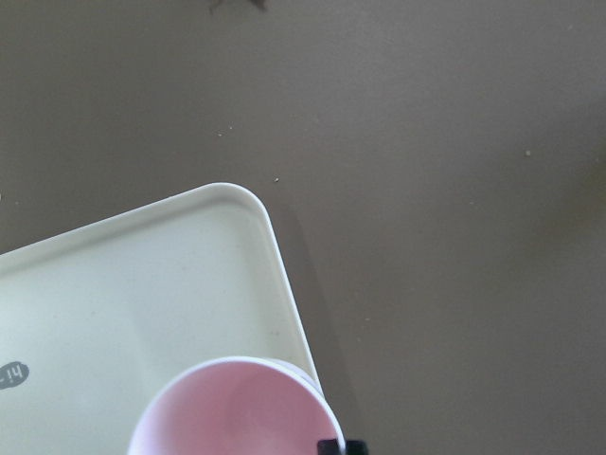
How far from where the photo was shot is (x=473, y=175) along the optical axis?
28.1 cm

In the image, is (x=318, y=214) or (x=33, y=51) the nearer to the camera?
(x=318, y=214)

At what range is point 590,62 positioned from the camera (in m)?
0.285

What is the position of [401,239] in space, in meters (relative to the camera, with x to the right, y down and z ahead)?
(0.062, 0.008, 0.280)

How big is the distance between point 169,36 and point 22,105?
12.4 cm

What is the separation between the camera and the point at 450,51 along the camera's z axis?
29.8cm

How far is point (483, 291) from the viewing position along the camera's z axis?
0.882ft

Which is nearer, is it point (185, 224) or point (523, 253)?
point (523, 253)

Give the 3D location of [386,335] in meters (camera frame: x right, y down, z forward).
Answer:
(0.051, 0.067, 0.271)

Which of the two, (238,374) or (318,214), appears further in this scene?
(318,214)

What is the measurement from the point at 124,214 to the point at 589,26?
33.8cm

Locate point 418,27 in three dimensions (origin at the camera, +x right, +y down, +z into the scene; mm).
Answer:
(79, -138, 304)

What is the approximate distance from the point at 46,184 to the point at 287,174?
0.177m

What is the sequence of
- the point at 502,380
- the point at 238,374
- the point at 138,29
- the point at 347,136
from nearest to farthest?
the point at 238,374, the point at 502,380, the point at 347,136, the point at 138,29

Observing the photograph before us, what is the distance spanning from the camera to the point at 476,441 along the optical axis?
255 millimetres

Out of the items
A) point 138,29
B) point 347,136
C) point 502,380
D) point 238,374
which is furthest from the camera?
point 138,29

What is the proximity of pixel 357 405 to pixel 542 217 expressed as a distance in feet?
0.533

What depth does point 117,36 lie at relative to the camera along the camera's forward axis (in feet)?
1.088

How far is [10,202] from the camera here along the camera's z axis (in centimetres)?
31.8

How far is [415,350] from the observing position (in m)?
0.268

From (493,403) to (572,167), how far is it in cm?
15.3

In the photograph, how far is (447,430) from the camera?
0.845 ft

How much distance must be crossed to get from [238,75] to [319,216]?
0.392 feet
